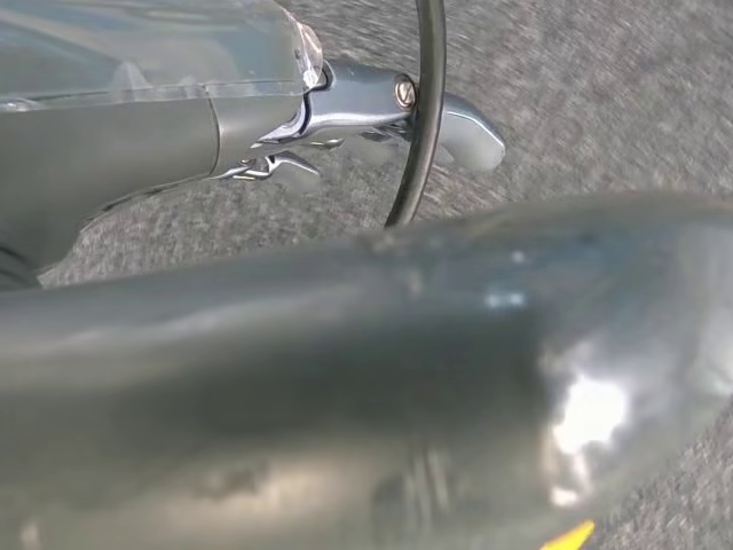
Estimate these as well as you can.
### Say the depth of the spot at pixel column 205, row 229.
760 mm.

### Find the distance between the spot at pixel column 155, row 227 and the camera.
781 mm.

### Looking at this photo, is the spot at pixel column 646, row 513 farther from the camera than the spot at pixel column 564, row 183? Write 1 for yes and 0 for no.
1

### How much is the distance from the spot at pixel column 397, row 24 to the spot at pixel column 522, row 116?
195 mm.

